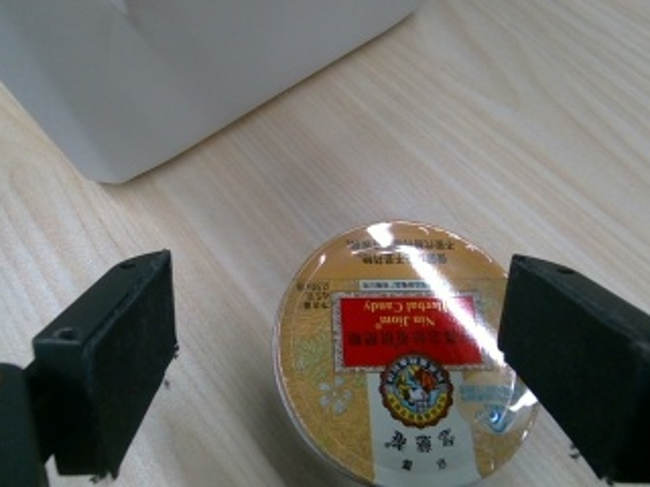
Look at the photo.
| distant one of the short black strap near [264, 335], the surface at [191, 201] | not found |
| the tin near [403, 343] compared to the surface at [66, 173], nearer | the tin near [403, 343] |
